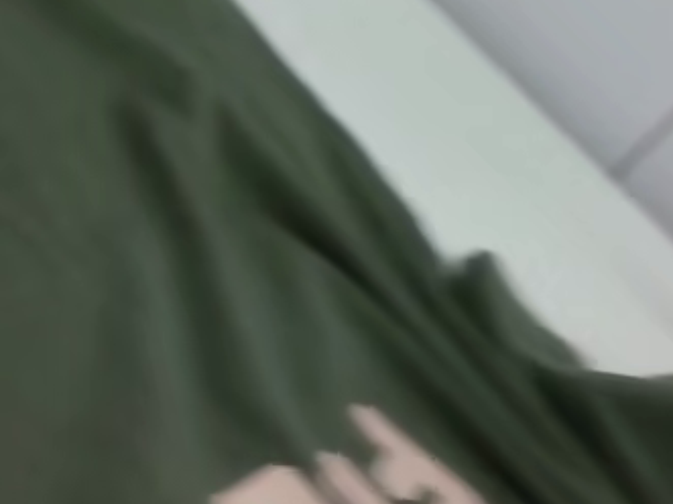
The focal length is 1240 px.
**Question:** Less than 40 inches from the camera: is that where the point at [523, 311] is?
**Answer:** yes

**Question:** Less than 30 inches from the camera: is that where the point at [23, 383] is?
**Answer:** yes

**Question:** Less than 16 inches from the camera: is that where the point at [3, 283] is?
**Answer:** yes

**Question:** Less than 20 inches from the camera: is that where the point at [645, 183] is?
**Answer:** no

